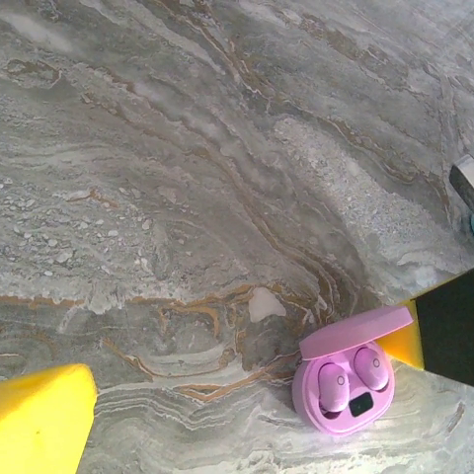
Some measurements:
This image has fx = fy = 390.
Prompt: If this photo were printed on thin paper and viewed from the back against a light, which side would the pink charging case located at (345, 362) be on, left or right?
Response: left

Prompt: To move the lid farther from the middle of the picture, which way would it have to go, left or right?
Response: right

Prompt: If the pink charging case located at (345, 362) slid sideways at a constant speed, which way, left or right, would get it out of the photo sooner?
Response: right

